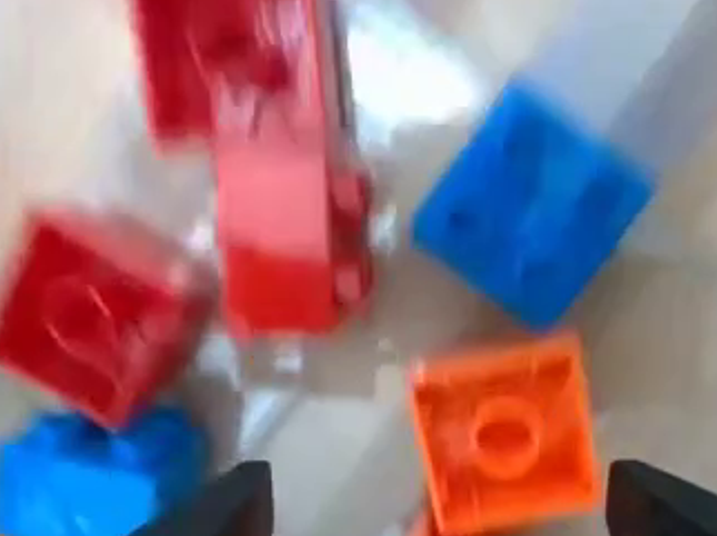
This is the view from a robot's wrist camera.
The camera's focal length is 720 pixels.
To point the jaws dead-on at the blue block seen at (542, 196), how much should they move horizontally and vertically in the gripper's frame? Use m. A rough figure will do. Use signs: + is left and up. (-0.02, 0.04)
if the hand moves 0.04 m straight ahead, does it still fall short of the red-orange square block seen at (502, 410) Nope.
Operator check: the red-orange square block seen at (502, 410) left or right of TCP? right
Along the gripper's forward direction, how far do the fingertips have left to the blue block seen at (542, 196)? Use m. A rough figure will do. 0.03
